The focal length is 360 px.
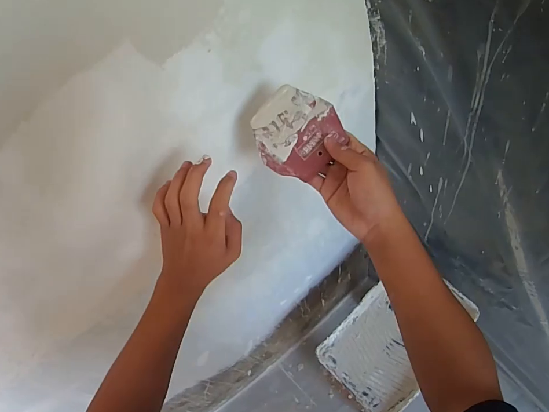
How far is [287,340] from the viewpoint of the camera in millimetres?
1191

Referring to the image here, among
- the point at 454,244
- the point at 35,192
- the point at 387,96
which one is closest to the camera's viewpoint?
the point at 35,192

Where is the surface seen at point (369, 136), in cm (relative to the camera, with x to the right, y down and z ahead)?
(20.6, -14.2, 72.8)

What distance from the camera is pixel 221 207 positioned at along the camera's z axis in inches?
13.81

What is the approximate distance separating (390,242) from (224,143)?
9.41 inches

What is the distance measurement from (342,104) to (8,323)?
61.7 cm

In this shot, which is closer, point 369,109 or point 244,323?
point 369,109

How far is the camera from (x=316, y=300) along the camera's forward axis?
1123mm

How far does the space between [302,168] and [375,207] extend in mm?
100

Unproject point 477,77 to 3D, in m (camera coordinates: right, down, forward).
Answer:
(0.323, -0.180, 0.453)

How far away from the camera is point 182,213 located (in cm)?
35.6

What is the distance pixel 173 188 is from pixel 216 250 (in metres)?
0.085

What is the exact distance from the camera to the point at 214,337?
2.493 feet

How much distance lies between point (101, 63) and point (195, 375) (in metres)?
0.799

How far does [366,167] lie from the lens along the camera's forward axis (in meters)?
0.360

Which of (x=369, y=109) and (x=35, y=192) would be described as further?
(x=369, y=109)

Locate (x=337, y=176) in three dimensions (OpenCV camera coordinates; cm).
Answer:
(7.4, -3.3, 40.9)

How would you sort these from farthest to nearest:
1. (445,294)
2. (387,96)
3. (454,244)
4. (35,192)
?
(454,244) → (387,96) → (445,294) → (35,192)

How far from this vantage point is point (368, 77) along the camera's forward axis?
2.001 ft

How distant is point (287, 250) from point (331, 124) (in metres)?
0.397

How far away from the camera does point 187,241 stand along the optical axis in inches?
14.74

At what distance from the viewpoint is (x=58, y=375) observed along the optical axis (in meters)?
0.464
